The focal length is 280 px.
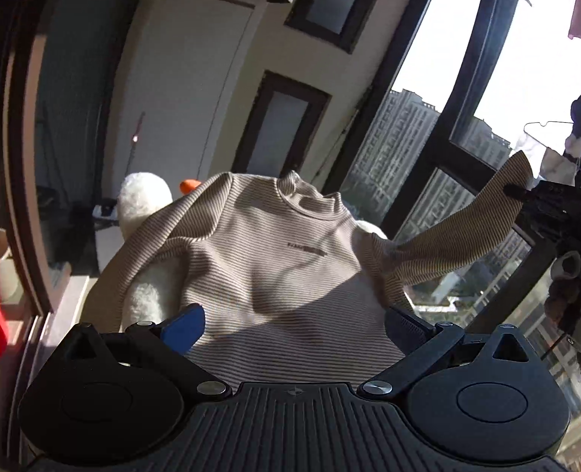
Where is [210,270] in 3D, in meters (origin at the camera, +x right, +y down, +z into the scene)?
(-0.090, 0.039, 0.308)

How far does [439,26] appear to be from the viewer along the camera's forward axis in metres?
1.16

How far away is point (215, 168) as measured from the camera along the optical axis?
1.74 m

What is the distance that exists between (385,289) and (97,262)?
159.7 centimetres

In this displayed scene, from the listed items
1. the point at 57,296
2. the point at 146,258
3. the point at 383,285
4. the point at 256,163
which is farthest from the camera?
the point at 256,163

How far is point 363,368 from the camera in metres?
0.26

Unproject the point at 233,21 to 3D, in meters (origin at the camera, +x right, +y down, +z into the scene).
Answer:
(-0.310, -1.159, 1.180)

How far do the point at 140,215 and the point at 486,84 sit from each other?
4.450 feet

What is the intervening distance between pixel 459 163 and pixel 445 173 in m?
0.13

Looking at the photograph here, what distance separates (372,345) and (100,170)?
1.78 meters

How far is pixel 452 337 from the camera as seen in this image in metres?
0.08

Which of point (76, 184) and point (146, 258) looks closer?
point (146, 258)

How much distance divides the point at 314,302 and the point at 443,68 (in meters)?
1.49

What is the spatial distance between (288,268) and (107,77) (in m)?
1.51

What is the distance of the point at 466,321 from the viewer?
0.89 meters

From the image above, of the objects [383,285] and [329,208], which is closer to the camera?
[383,285]

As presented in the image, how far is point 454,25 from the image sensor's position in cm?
103.5

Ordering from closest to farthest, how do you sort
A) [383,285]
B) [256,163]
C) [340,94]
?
[383,285] < [340,94] < [256,163]

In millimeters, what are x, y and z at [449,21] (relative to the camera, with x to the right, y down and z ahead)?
(906, -1235, 1065)

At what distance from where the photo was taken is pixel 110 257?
127.2 cm

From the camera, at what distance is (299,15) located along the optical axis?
1261 mm

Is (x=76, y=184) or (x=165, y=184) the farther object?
(x=76, y=184)

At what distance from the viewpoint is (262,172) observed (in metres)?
1.87
